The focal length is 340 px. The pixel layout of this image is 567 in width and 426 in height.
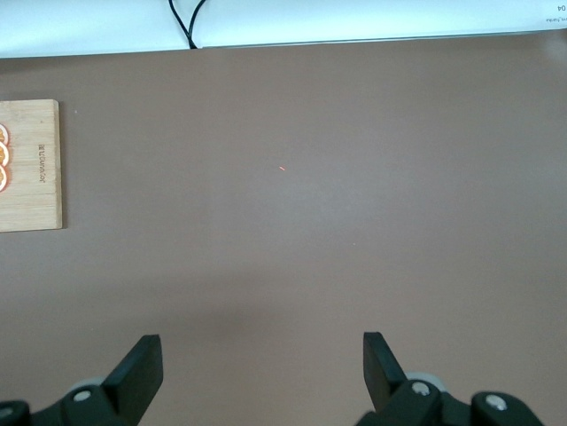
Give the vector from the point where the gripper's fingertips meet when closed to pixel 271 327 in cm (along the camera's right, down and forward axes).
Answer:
(-1.6, 15.0, 47.1)

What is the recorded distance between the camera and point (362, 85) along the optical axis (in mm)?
660

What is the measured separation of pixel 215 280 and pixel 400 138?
0.442 m

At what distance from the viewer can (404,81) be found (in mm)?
662

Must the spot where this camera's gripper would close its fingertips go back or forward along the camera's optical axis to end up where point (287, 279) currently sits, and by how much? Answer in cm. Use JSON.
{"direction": "forward", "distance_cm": 47.6}

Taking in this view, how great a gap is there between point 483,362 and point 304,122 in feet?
1.857

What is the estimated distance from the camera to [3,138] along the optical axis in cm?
62.6

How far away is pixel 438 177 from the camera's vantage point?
65.4 cm

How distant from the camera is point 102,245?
2.084ft

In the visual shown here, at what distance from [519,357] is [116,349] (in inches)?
29.70

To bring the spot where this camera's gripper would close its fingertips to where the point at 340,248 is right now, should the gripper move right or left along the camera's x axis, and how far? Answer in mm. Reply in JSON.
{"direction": "right", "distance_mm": 114}

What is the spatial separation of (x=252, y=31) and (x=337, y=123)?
24.2 cm

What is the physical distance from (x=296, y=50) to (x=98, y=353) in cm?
68.0

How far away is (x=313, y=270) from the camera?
2.104 ft

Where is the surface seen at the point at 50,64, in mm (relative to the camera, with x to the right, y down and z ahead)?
(-451, -287, 649)

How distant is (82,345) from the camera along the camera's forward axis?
2.053ft

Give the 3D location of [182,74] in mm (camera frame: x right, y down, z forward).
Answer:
(-197, -267, 653)

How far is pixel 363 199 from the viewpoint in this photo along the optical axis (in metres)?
0.650

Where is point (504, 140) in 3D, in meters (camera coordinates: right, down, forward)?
(0.425, -0.143, 0.660)

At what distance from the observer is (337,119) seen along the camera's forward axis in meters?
0.655

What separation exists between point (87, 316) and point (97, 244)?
0.133 meters

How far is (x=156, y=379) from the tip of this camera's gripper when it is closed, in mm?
49
